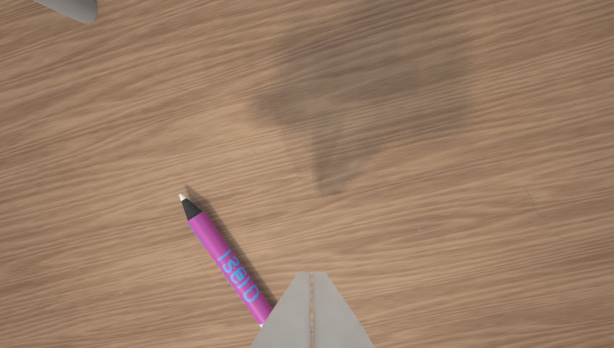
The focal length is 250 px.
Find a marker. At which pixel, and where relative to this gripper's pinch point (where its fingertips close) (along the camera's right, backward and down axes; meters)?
(226, 261), offset (-0.057, -0.039, 0.006)

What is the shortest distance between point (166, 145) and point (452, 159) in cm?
19.3

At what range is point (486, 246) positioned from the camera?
0.17 metres

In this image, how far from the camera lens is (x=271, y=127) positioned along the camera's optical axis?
0.17 m

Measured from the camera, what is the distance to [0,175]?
18.6cm

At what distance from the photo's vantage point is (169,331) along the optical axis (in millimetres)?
197

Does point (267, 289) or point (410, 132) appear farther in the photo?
point (267, 289)

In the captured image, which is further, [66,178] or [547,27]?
[66,178]

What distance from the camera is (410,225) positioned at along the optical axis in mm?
170

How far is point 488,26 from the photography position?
147mm

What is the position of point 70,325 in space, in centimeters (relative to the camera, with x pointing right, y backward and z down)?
(-19.3, -20.3, 12.4)

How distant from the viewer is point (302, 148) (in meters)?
0.17

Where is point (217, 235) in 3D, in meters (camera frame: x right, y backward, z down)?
(-0.062, -0.172, 0.043)

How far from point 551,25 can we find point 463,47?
49 mm

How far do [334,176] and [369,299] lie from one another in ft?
0.31

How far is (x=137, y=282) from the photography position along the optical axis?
0.19m

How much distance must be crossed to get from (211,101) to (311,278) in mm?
142
